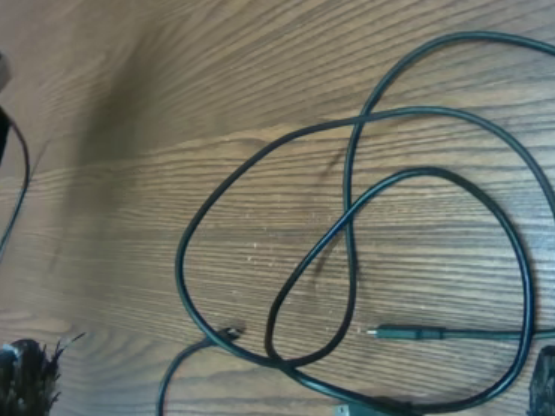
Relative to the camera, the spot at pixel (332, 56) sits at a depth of 31.8 centimetres.
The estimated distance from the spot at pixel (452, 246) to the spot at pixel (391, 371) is 7.8 centimetres.
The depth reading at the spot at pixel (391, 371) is 26.8 centimetres.
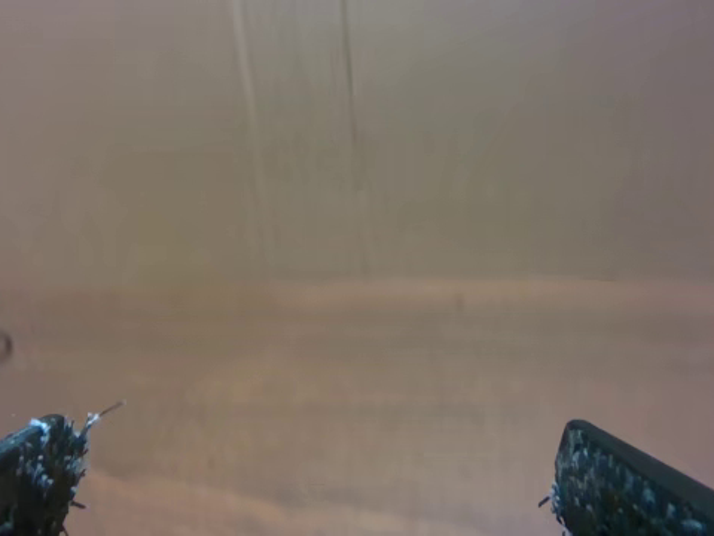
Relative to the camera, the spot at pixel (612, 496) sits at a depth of 8.0 centimetres.
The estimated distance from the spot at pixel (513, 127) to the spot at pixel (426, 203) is 13.1 centimetres.
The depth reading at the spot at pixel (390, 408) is 40.9 centimetres.
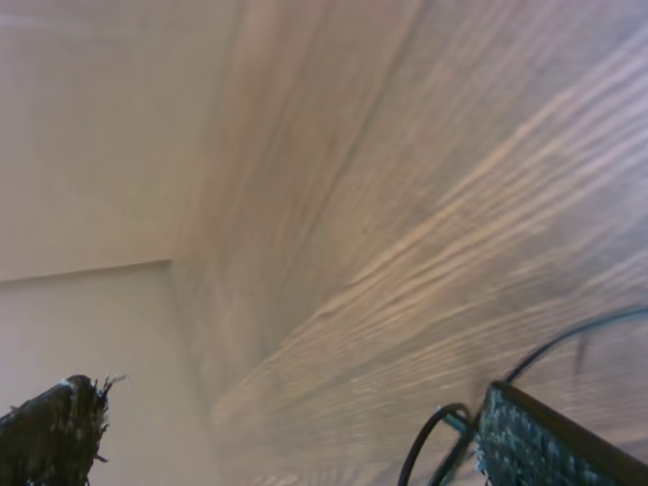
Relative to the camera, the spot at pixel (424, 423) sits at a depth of 36.5 centimetres.
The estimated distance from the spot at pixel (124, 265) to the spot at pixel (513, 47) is 100.7 centimetres.
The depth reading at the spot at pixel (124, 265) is 104.6 centimetres.
